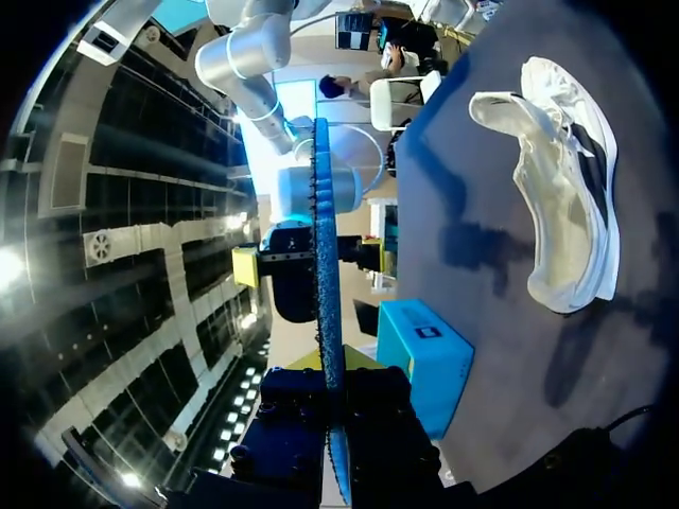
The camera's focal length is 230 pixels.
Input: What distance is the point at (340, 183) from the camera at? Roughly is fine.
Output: about 40cm
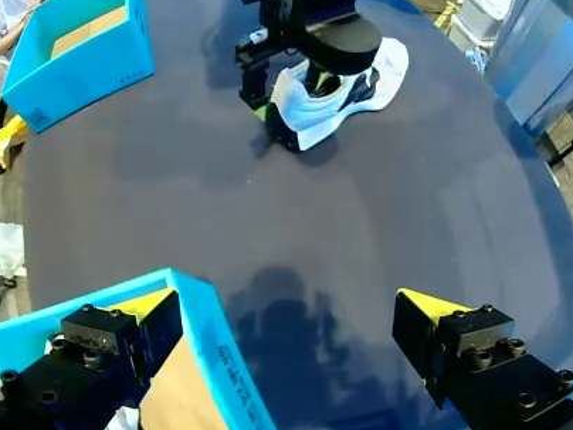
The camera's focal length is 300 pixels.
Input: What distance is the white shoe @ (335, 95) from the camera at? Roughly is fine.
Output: about 37cm
